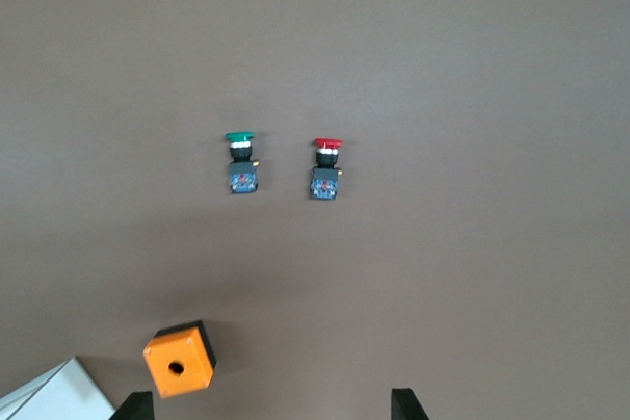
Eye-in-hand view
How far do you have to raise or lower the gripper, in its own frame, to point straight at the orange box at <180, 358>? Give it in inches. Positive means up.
-5.3
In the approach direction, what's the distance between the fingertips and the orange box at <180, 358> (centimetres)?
37.9
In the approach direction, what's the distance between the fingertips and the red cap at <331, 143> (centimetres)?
37.8
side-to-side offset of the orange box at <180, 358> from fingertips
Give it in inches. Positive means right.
-5.9
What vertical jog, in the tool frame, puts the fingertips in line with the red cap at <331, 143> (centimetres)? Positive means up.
15.5
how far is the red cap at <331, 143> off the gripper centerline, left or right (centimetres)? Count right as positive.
5.5
